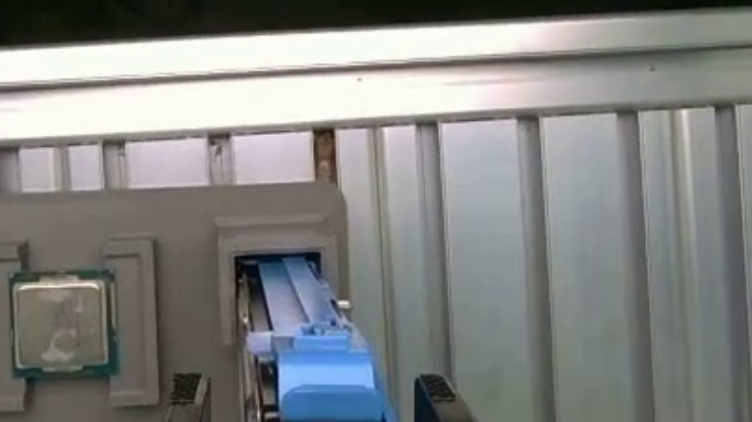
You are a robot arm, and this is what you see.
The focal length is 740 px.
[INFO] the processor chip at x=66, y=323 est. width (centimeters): 3.6
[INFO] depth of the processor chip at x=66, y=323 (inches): 10.1
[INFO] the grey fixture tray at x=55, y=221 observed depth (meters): 0.268
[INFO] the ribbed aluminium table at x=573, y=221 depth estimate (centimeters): 28.6
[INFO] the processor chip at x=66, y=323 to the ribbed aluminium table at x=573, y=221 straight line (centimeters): 19.4
